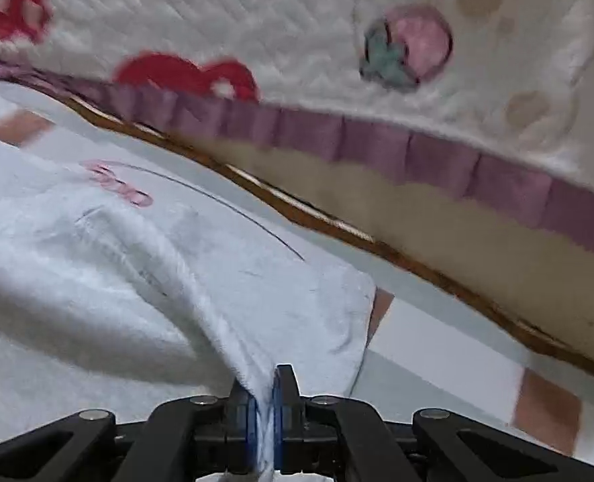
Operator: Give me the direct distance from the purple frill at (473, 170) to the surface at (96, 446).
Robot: Roughly 36.3 centimetres.
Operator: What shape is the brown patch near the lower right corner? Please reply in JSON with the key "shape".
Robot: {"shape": "square"}
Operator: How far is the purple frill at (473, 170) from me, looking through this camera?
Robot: Roughly 38.0 centimetres.
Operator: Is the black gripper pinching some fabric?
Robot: Yes, it is pinching a fold of pale cloth.
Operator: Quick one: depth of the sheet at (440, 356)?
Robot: Roughly 39.8 centimetres.
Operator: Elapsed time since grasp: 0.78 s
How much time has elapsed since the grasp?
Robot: 0.78 s
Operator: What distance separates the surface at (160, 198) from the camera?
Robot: Roughly 46.0 centimetres.
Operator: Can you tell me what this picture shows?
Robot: A black gripper holds up a fold of white cloth over a checked surface, with a quilted, fruit-decorated fabric edged in a purple ruffle behind it.
